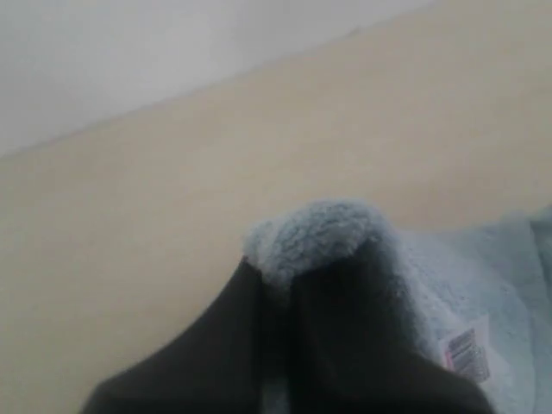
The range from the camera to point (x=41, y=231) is 51.3 centimetres.
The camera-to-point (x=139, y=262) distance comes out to 46.4 centimetres.
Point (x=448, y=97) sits 55.8 centimetres from the camera.
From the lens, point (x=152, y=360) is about 6.4 centimetres away.
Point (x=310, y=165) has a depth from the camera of 51.8 centimetres.
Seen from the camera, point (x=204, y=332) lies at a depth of 7.4 centimetres.
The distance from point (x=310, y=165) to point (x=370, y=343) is 45.2 centimetres.
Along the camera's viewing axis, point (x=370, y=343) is 7.0 centimetres out.
